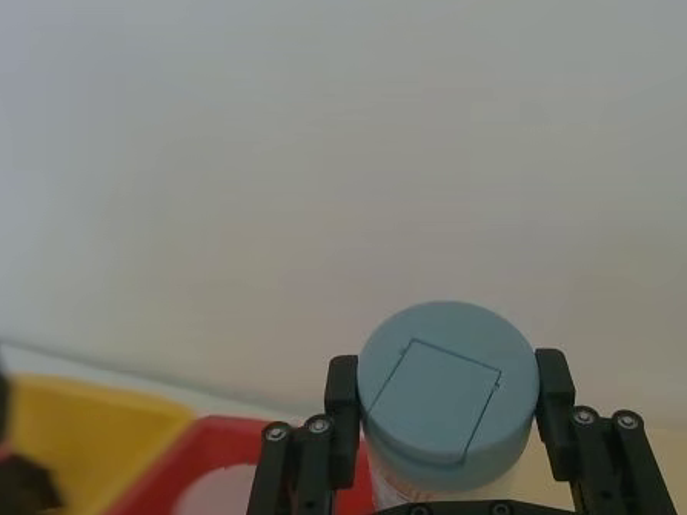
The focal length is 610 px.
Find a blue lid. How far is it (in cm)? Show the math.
Location: (444, 406)
Opposite edges: (448, 302), (448, 491)
Apparent size = 491 − 302 = 189 px
True size ≈ 5.1 cm
Distance from the camera = focal length × true size / apparent size = 610 × 5.1 / 189 = 16.5 cm
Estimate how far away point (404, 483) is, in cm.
15.6
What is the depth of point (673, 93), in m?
0.297
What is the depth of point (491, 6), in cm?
30.4
